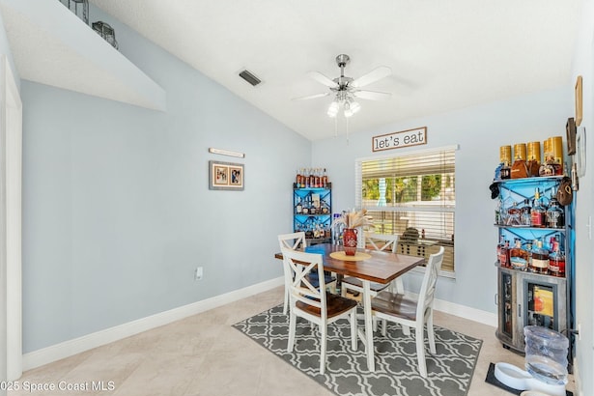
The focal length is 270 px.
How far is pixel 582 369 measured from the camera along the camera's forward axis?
67.2 inches

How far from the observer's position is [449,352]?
2.40 m

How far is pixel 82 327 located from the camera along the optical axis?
2.39m

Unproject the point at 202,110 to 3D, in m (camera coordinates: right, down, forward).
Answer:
(-1.16, -1.07, 3.26)

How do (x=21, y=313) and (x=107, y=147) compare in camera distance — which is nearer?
(x=21, y=313)

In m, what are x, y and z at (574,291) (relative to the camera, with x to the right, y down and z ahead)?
(2.22, 0.75, 2.18)

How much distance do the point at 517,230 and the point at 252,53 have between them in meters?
3.17

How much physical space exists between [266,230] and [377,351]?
2.19m

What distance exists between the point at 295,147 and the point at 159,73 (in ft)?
7.25

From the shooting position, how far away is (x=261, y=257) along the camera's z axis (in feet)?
13.0

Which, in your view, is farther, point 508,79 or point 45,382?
point 508,79

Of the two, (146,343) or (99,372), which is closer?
(99,372)

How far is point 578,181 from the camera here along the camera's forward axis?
1.87m

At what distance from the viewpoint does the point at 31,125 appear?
7.01 feet

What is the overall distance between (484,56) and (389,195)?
194cm

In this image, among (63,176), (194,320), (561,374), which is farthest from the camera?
(194,320)

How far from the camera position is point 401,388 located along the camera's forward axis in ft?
6.37

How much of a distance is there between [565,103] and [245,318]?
3825 mm

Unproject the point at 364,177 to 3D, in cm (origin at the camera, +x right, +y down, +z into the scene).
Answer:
(103, -32, 412)

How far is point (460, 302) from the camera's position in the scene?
3.11 metres

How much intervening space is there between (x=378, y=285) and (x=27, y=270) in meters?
3.07

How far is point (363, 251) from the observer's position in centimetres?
296

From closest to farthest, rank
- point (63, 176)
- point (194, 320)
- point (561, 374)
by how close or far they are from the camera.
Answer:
point (561, 374) → point (63, 176) → point (194, 320)
